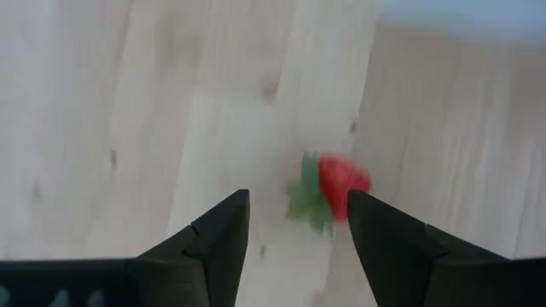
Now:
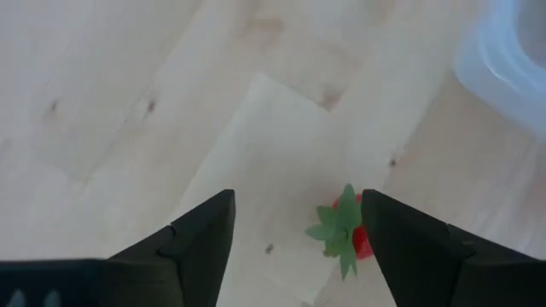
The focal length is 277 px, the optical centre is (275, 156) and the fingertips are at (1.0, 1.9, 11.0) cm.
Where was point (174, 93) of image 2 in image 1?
[128, 139]
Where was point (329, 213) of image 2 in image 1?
[298, 186]
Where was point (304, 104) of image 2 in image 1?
[245, 104]
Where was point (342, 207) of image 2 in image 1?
[307, 175]
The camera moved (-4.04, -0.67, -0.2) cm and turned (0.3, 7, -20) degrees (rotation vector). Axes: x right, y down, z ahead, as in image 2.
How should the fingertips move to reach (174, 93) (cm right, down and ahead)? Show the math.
In image 1: (128, 139)
Lens distortion: small
With the camera's turn undone = (128, 139) rotated by (-0.3, -7, 20) degrees = (98, 80)
Parallax in x = 98 - 174 = -76 px
Pixels from centre = 98 - 275 = -177 px
Depth = (focal length * move right - pixels from centre * move ahead) / parallax = (277 * (-4.04) - (-177) * (-0.2)) / (-76) = (-1119.08 - 35.4) / (-76) = -1154.48 / (-76) = 15.2 cm
Right of the camera = (x - centre x) * depth / focal length = (174 - 275) * 15.2 / 277 = -5.5 cm
Down from the camera = (y - centre y) * depth / focal length = (93 - 156) * 15.2 / 277 = -3.5 cm
From the fingertips = (right, down, depth) - fingertips = (-5.5, -3.5, 15.2) - (1.0, 1.9, 11.0) = (-6.5, -5.4, 4.2) cm
Would closing now pinch that exact spot? no
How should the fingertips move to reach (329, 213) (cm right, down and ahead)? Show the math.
In image 1: (298, 186)
Lens distortion: small
With the camera's turn undone = (298, 186) rotated by (-0.3, -7, 20) degrees = (253, 188)
Parallax in x = 253 - 329 = -76 px
Pixels from centre = 253 - 275 = -22 px
Depth = (focal length * move right - pixels from centre * move ahead) / parallax = (277 * (-4.04) - (-22) * (-0.2)) / (-76) = (-1119.08 - 4.4) / (-76) = -1123.48 / (-76) = 14.8 cm
Right of the camera = (x - centre x) * depth / focal length = (329 - 275) * 14.8 / 277 = 2.9 cm
Down from the camera = (y - centre y) * depth / focal length = (213 - 156) * 14.8 / 277 = 3.0 cm
From the fingertips = (right, down, depth) - fingertips = (2.9, 3.0, 14.8) - (1.0, 1.9, 11.0) = (1.9, 1.1, 3.8) cm
Would closing now pinch that exact spot? no
